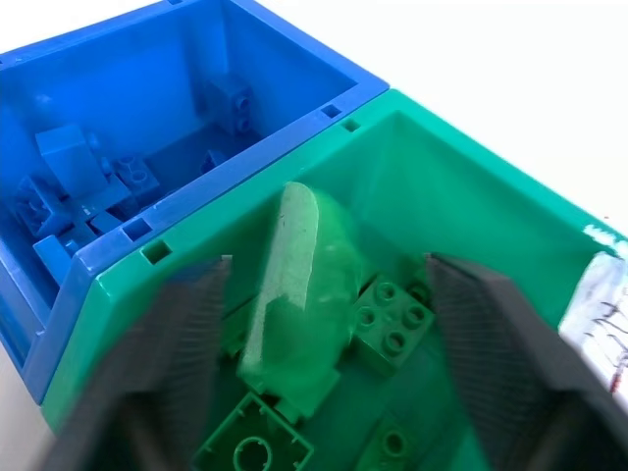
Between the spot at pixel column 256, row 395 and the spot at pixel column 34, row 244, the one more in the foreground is the spot at pixel column 256, row 395.
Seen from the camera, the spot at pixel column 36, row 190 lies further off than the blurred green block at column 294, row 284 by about 6.5 centimeters.
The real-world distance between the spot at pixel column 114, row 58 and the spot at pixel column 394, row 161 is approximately 14.2 centimeters.
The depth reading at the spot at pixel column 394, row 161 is 17.4 centimeters.
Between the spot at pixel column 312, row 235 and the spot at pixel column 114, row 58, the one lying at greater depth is the spot at pixel column 114, row 58.
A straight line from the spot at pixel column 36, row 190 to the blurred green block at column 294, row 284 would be 14.2 centimeters long.
